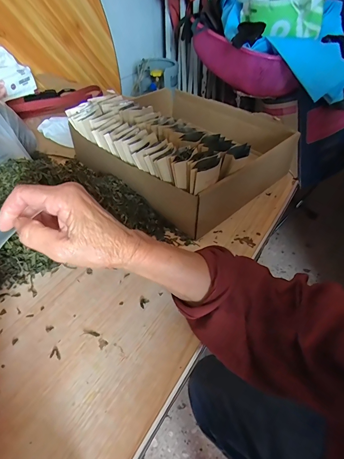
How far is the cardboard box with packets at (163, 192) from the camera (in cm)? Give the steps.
Edge pixels: (70, 134), (299, 135)
Physical size ≈ 43.0 cm
Size in pixels = √((299 - 70)² + (135 - 134)²) = 229 px
Focal length ≈ 300 px
Distance from the camera = focal length × physical size / size in pixels = 300 × 43.0 / 229 = 56.3 cm
